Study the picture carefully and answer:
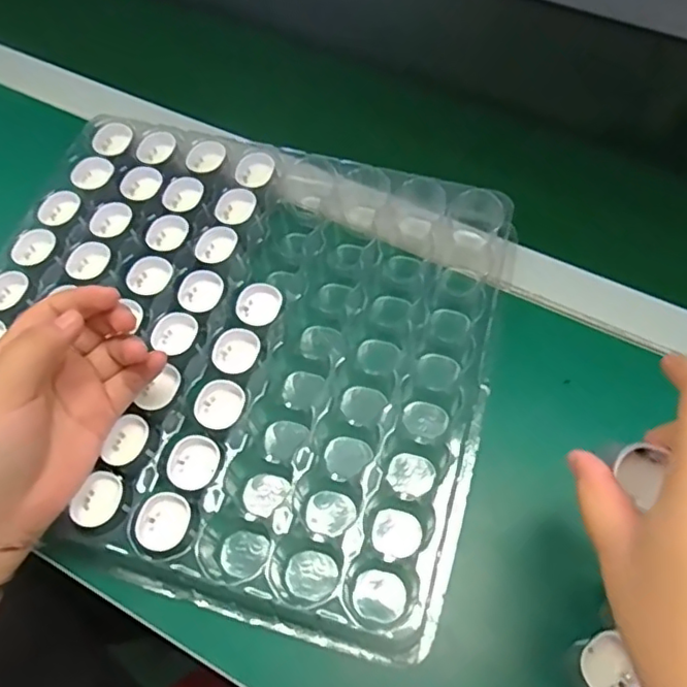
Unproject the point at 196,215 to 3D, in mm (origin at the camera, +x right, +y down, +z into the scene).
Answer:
(-103, -90, 433)

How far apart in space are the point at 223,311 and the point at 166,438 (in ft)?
0.289

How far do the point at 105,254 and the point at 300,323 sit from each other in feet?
0.466

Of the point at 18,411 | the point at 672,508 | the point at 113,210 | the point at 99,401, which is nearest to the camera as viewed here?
the point at 672,508

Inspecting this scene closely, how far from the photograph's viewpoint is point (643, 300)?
43.6 cm

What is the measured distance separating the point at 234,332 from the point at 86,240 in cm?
13.0

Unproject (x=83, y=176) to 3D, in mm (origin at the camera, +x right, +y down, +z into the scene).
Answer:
(-193, -123, 460)

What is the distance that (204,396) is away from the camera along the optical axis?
0.374 metres

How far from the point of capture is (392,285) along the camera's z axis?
0.440 m

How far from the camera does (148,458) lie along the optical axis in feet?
1.166

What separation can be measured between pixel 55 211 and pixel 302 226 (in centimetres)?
17.8

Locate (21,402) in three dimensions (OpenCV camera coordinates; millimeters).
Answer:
(-151, 28, 291)

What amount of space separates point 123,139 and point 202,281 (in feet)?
0.497

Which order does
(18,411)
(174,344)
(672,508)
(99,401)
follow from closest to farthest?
1. (672,508)
2. (18,411)
3. (99,401)
4. (174,344)

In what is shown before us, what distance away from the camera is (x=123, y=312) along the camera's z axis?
0.326m

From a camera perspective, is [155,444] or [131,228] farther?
[131,228]

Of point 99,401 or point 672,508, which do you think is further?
point 99,401

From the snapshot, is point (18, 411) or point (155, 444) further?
point (155, 444)

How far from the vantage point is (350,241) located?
17.93 inches

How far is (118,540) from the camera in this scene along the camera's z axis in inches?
12.99

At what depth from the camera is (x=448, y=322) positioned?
438 millimetres

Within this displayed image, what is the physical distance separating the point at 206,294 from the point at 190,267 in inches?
0.84

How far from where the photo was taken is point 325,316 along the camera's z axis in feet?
1.413
